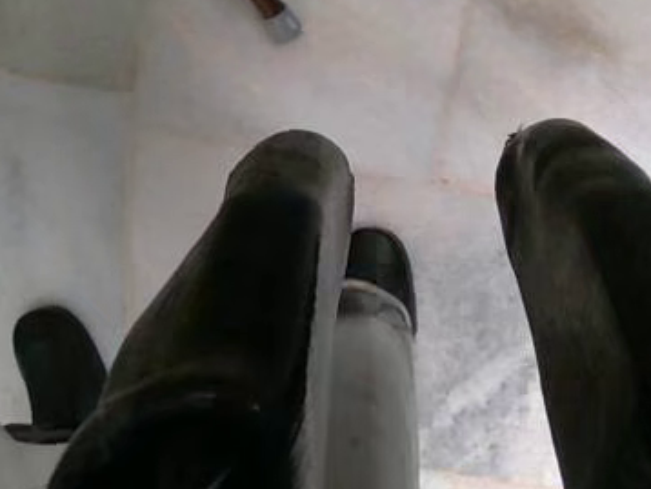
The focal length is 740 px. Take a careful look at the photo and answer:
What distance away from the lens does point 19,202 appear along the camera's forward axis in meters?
0.693

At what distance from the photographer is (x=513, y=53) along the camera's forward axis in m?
0.616

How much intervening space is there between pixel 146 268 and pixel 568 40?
1.365ft

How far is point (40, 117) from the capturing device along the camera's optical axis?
68.8 centimetres

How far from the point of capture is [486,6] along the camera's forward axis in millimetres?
616

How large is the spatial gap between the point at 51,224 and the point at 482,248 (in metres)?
0.383

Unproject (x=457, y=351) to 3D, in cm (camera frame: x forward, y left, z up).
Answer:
(65.1, -11.8, -9.5)

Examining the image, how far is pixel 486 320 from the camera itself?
25.29 inches

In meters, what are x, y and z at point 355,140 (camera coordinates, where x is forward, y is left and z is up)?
(0.642, -0.027, 0.090)

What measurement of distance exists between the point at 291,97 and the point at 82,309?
265 millimetres

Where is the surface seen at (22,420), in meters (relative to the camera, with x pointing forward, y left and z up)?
(0.701, 0.269, -0.158)

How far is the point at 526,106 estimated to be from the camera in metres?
0.620

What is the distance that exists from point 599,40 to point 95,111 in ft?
1.456

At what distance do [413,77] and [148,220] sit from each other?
264 millimetres

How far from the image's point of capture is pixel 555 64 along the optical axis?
0.612 metres

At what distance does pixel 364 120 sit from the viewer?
2.100 feet

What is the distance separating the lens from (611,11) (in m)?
0.600
